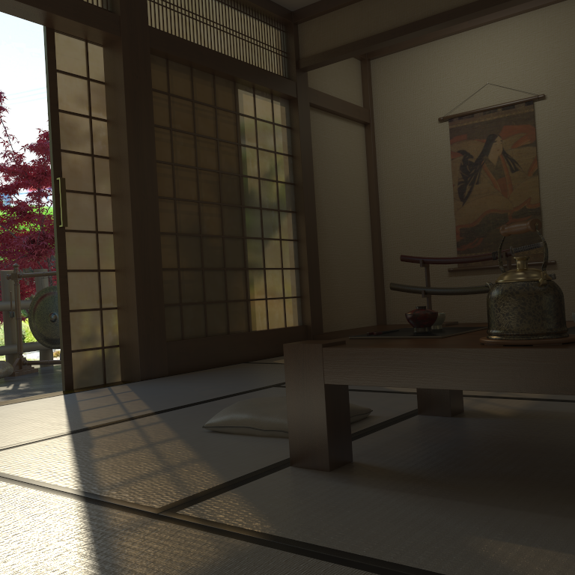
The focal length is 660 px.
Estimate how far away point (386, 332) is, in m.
2.181
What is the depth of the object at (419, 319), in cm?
209.9
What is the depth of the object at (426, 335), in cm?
215.3
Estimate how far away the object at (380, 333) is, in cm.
219.7
